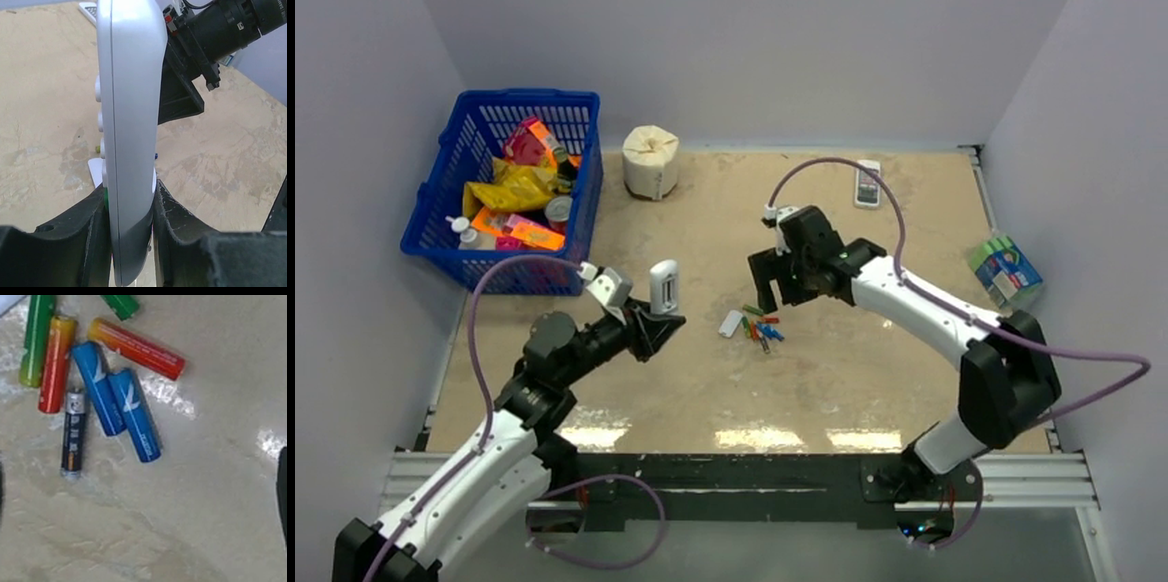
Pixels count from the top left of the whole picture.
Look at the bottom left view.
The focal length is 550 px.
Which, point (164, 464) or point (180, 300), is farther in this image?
point (164, 464)

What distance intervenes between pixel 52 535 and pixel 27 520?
0.01 m

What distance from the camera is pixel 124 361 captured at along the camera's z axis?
0.784 ft

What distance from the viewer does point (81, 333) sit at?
0.782ft

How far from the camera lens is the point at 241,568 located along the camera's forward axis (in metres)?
0.27

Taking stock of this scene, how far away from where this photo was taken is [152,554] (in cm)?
27.5

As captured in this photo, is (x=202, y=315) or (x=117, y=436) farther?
(x=117, y=436)

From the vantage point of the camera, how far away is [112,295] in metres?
0.22

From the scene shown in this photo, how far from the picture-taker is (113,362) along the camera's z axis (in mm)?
240

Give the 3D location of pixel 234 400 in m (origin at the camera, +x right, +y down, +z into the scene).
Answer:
(0.040, -0.017, 0.240)

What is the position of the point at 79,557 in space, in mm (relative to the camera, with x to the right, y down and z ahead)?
(-32, 59, 281)

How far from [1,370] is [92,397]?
46mm

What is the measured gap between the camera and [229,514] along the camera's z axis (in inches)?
10.29

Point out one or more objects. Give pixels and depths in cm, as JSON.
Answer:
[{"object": "batteries", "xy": [98, 373], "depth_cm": 23.4}]

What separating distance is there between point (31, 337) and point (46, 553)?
113 millimetres

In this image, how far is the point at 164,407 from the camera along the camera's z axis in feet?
0.81

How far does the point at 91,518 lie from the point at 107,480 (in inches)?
0.89
